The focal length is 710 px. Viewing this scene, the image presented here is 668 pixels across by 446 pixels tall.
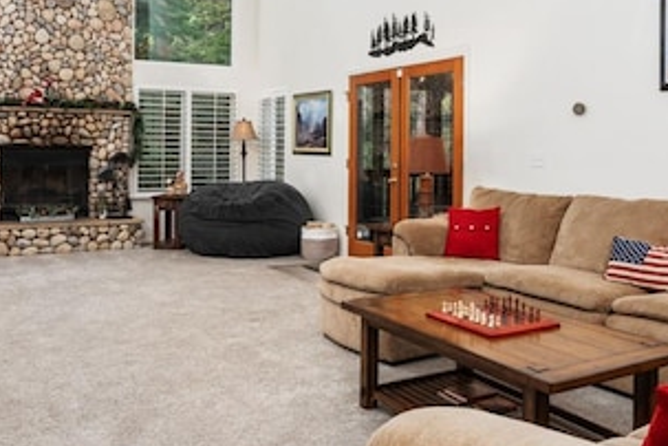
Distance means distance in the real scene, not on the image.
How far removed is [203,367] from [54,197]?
505 centimetres

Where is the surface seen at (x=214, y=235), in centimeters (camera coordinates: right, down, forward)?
(-128, 12, 758)

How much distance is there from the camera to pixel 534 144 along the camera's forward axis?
542cm

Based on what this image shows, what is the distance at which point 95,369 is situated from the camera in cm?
374

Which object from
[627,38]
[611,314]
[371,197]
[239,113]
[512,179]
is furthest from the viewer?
[239,113]

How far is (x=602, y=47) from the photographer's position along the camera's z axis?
4.86m

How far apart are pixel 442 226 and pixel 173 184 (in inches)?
177

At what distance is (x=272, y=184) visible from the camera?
8.06 m

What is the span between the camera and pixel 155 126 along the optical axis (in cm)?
869

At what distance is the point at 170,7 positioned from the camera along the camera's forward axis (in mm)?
8743

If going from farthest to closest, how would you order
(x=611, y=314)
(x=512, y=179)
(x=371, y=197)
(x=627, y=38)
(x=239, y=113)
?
(x=239, y=113) > (x=371, y=197) > (x=512, y=179) > (x=627, y=38) > (x=611, y=314)

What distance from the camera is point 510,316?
3.12 m

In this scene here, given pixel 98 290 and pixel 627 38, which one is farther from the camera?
pixel 98 290

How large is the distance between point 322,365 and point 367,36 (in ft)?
13.9

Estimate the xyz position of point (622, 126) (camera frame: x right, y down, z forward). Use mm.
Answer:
(1901, -647, 4787)

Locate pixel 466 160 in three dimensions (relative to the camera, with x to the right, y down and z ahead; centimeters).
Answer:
(110, -54, 603)

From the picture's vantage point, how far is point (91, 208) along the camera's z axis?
820 cm

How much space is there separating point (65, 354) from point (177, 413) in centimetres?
118

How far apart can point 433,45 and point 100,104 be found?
158 inches

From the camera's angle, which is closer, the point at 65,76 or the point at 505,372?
the point at 505,372

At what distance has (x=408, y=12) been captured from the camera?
21.6 ft

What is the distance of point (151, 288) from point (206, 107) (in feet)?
12.3

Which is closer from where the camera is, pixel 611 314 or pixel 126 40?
pixel 611 314
